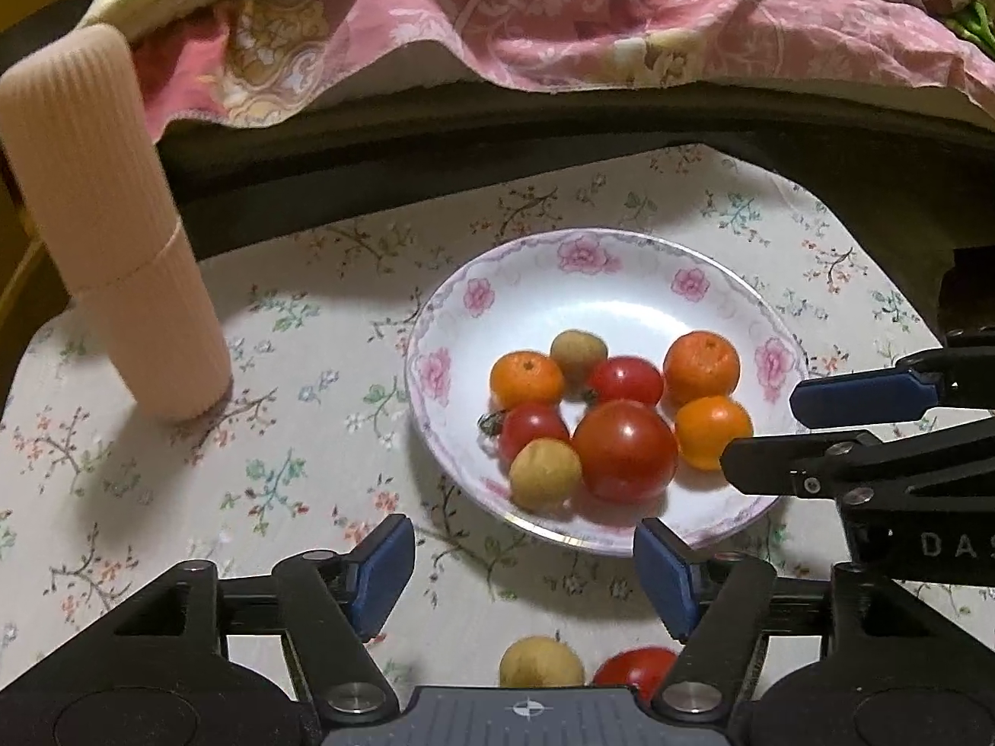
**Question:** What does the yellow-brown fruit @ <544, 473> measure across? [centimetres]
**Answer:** Around 2.6 cm across.

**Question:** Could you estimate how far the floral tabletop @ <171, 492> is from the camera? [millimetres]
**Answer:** The floral tabletop @ <171, 492> sits about 223 mm away.

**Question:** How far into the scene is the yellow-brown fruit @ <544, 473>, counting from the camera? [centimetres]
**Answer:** 19.6 cm from the camera.

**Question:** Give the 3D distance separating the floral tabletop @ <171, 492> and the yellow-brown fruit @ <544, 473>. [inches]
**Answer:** It's about 6.8 in.

